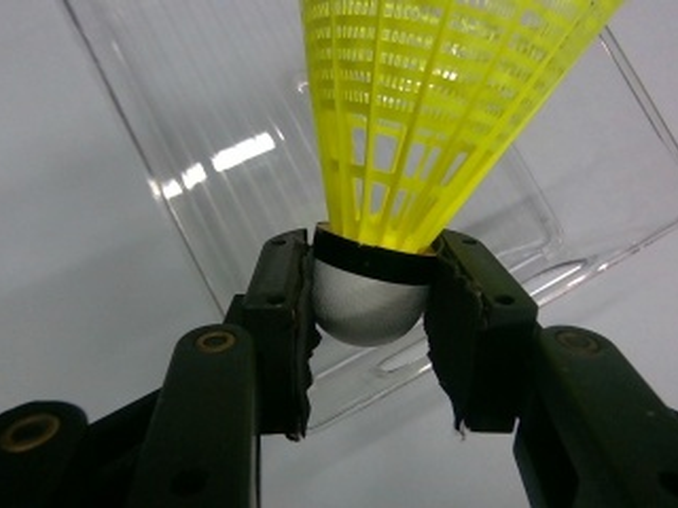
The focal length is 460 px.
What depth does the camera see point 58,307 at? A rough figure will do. 20 cm
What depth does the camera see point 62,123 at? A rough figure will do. 21 cm
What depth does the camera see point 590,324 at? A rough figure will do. 22 cm
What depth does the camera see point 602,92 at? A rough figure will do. 24 cm
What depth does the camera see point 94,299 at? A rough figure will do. 20 cm
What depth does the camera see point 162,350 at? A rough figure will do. 20 cm
